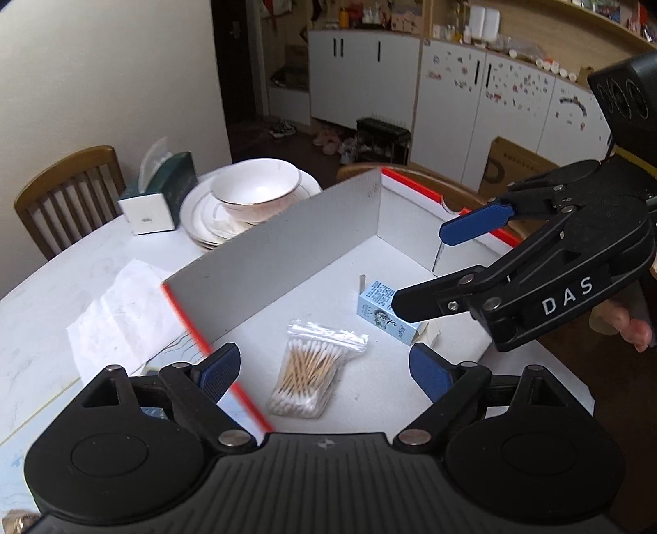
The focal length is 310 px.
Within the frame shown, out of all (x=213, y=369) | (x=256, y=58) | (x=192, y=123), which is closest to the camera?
(x=213, y=369)

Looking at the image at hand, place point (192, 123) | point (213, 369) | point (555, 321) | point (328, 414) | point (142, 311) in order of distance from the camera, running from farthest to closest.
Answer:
1. point (192, 123)
2. point (142, 311)
3. point (328, 414)
4. point (213, 369)
5. point (555, 321)

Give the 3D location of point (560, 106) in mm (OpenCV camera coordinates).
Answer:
(1208, -862, 1056)

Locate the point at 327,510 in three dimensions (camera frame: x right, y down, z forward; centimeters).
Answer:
(0.0, 3.9, 4.0)

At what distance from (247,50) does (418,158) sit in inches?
78.62

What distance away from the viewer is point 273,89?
8.393 ft

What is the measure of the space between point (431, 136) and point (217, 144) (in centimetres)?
130.8

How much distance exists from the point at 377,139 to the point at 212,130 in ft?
4.05

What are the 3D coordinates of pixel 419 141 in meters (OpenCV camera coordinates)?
(0.620, -0.875, 1.837)

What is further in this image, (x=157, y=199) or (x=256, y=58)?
(x=256, y=58)

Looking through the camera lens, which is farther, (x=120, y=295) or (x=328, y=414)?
(x=120, y=295)

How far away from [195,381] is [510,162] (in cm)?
175.0

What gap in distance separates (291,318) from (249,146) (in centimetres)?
246.8

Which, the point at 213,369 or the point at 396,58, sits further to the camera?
the point at 396,58

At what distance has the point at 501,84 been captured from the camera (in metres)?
1.24

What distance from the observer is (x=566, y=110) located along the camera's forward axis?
1.04 m

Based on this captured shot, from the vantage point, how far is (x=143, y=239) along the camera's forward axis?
43.9 cm

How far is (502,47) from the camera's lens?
3.903 feet

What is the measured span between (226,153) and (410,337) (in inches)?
49.87

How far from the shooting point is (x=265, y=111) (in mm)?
2782

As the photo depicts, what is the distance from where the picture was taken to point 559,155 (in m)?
1.20

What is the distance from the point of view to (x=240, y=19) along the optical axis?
6.757 ft

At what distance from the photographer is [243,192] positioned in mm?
398
